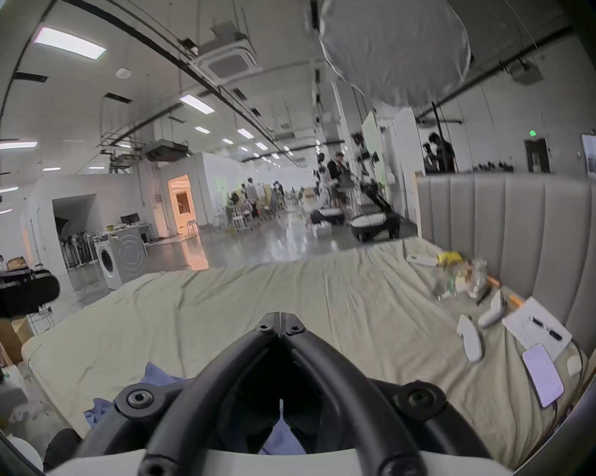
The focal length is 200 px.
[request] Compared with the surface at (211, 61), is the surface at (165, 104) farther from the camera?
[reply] yes
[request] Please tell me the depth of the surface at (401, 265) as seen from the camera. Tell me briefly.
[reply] Somewhere near 0.80m.
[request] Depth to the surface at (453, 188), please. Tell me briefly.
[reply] I'd estimate 0.68m.
